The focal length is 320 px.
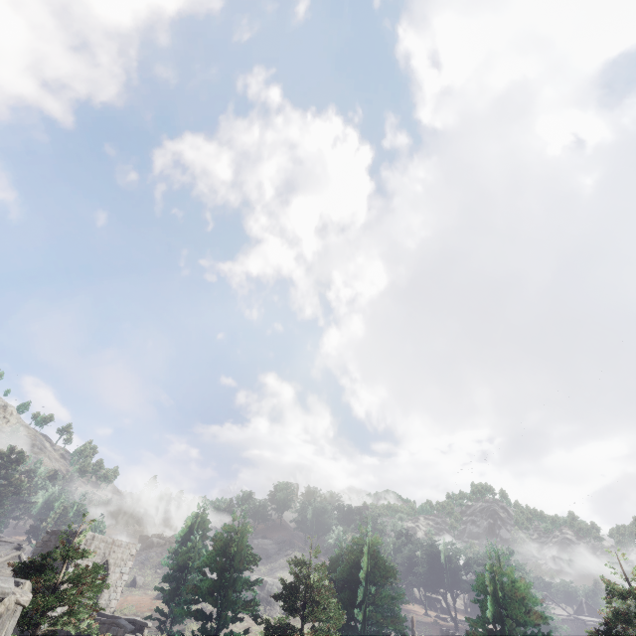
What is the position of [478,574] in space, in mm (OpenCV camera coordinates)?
(11395, 18239, 22578)

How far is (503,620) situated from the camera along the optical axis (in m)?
20.0

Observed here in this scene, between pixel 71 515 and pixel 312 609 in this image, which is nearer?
pixel 312 609

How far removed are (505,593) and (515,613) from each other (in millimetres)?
1010

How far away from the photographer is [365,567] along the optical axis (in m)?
25.0

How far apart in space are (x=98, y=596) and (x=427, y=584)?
58.4 m

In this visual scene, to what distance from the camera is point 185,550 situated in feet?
97.9

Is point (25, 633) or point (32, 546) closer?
point (25, 633)

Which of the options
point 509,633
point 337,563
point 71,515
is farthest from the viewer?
point 71,515

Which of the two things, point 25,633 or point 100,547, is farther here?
point 100,547

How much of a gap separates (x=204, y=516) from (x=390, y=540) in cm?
5608

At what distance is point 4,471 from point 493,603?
210 feet

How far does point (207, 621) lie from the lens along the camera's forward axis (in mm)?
21281

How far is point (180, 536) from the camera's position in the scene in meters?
39.0

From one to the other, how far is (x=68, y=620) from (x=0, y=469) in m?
49.3

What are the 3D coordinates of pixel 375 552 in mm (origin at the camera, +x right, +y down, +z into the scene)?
(4767, 19525, 26531)

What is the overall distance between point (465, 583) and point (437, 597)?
19640 mm

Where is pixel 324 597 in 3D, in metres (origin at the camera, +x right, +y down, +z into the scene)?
(0.37, 16.01, 18.20)

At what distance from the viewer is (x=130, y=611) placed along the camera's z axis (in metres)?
40.1

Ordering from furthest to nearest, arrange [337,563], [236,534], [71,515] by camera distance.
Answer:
[71,515] > [337,563] > [236,534]

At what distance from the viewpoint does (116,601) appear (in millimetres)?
25891

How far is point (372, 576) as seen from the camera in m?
25.5

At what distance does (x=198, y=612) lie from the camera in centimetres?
2128
